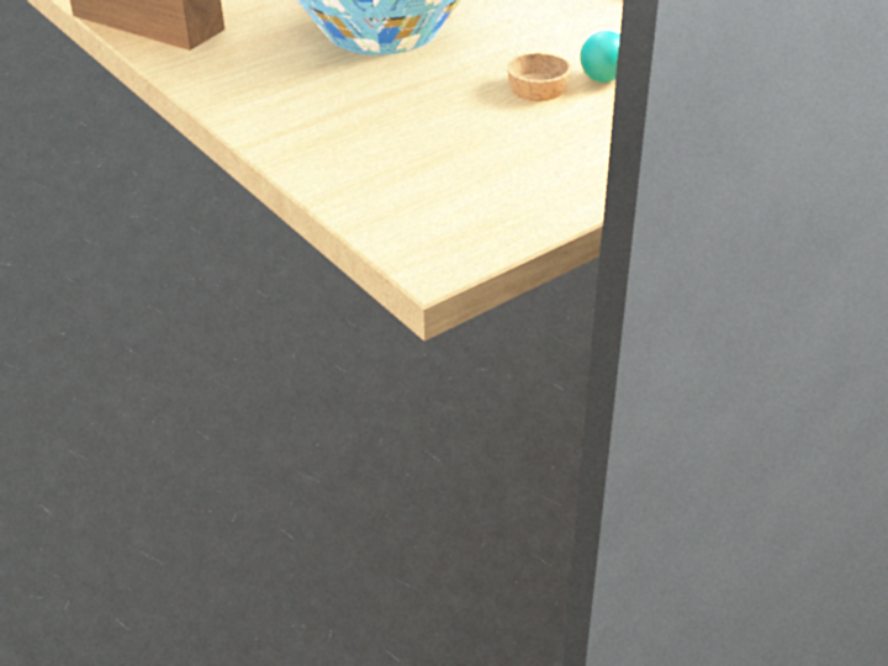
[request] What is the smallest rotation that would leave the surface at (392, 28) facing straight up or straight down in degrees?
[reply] 57 degrees.
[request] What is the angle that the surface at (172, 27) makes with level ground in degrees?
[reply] 90 degrees.
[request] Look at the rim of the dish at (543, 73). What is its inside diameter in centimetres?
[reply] 5 cm.
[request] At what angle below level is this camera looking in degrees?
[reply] 39 degrees.
